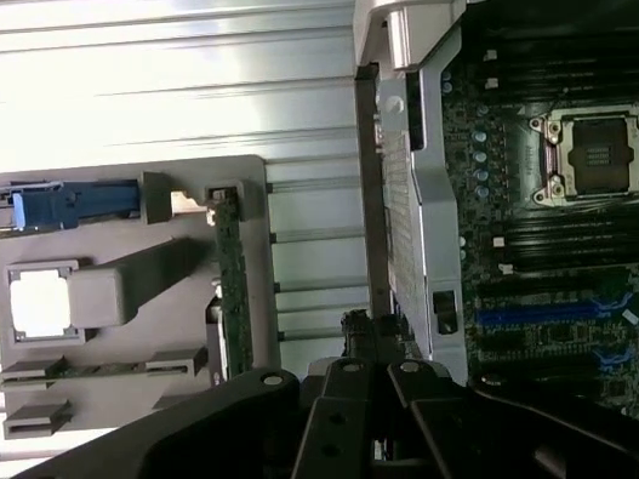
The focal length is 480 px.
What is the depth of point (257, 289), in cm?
37.6
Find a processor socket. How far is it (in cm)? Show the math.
Location: (597, 148)
Endpoints: (593, 107), (600, 201)
Apparent size = √((600 − 593)² + (201 − 107)²) = 94 px
Real size ≈ 7.2 cm
Depth = focal length × real size / apparent size = 480 × 7.2 / 94 = 36.8 cm
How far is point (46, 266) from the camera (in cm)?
36.0
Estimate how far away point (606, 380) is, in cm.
36.8
